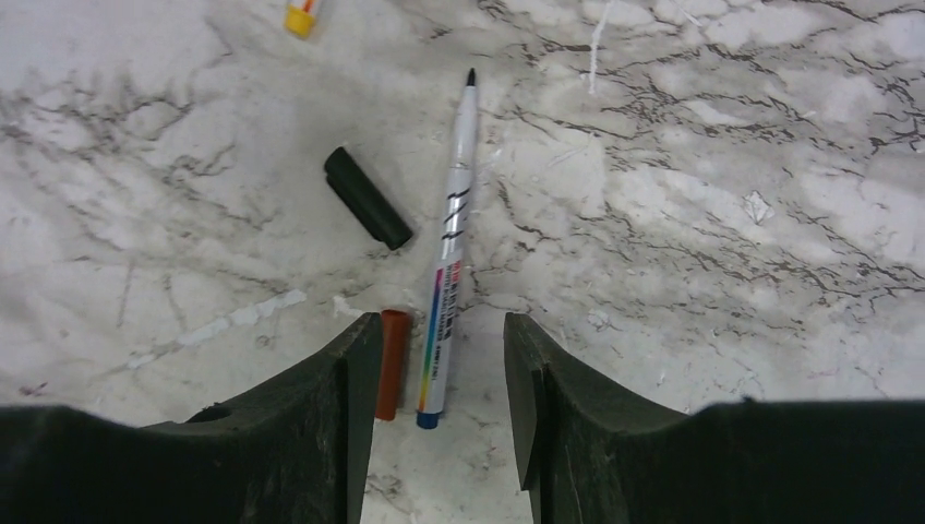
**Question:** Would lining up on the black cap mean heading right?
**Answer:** no

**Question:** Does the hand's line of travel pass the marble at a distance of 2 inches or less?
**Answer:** no

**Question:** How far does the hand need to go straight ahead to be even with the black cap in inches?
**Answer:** around 2 inches

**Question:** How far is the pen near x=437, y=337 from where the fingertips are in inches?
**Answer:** around 1 inch

